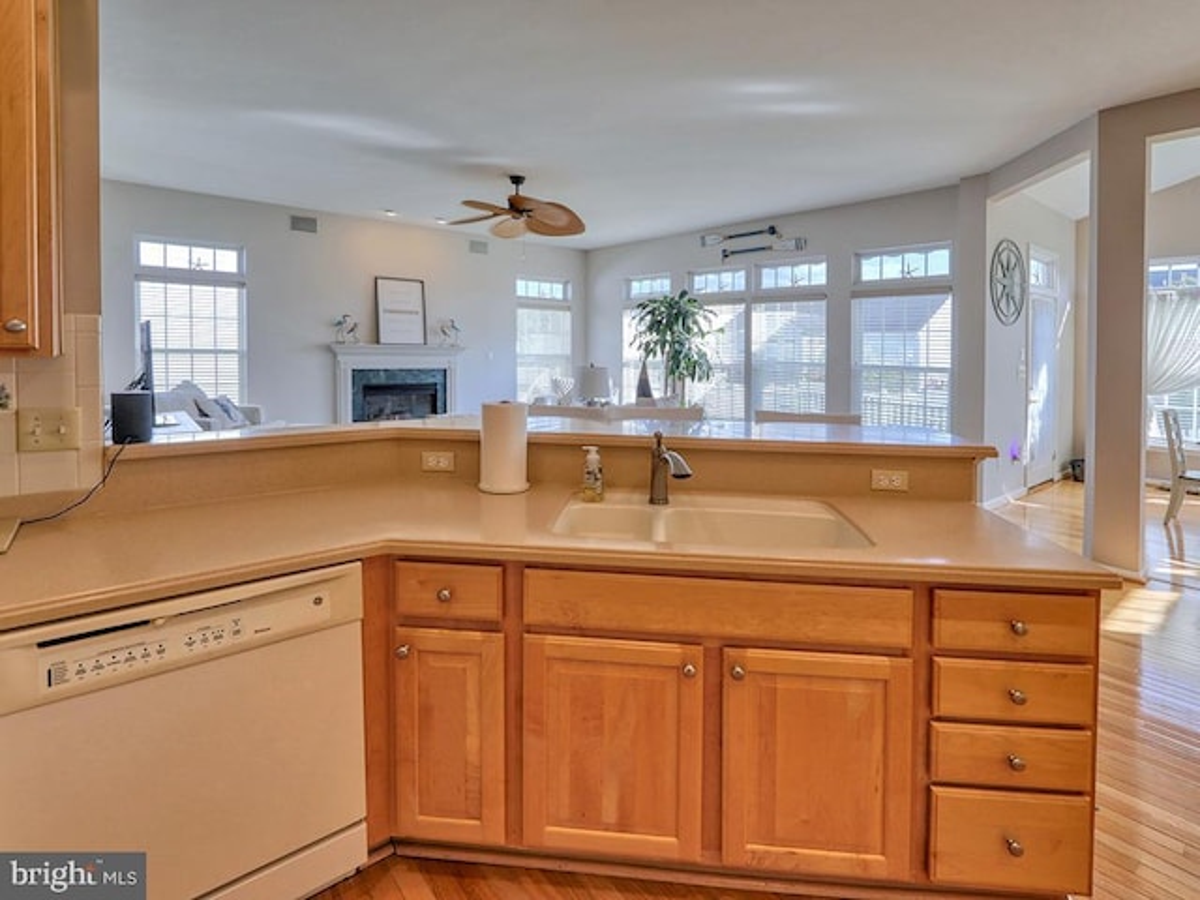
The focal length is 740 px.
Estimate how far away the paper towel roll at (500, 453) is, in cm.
227.7
